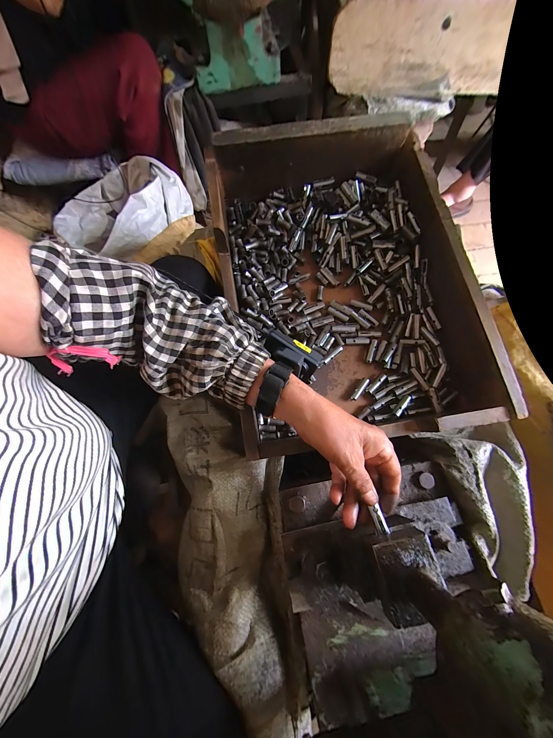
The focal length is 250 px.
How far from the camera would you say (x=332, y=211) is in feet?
1.38

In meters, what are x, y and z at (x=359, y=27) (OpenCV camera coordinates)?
(0.195, -0.800, 0.579)

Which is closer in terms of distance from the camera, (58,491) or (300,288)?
(58,491)

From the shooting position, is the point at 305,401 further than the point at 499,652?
Yes

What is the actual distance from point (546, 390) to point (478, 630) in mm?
455

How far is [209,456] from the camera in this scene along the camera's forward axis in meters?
0.35

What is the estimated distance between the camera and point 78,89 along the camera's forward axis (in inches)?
24.88

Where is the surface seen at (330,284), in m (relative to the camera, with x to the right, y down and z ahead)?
(0.090, -0.141, 0.416)

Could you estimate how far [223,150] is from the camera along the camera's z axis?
1.187 ft

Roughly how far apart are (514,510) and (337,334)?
30.4cm

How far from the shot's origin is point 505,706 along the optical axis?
0.09 meters

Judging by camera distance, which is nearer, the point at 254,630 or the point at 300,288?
the point at 254,630

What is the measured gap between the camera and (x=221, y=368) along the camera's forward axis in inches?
10.17

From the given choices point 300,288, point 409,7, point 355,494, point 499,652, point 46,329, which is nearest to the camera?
point 499,652

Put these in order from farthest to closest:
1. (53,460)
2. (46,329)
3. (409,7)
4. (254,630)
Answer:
1. (409,7)
2. (254,630)
3. (53,460)
4. (46,329)

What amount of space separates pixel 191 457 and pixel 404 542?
0.887 ft

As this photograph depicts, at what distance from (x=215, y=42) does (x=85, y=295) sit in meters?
0.81

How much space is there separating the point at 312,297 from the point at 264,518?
1.120 ft

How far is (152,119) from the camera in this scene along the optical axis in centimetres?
66.3

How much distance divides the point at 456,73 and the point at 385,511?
104.9 centimetres

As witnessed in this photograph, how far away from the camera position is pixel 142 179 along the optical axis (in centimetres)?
69.1

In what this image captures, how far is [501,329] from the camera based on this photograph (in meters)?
0.44

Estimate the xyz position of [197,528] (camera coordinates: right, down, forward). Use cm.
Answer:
(-10.6, 21.4, 33.2)
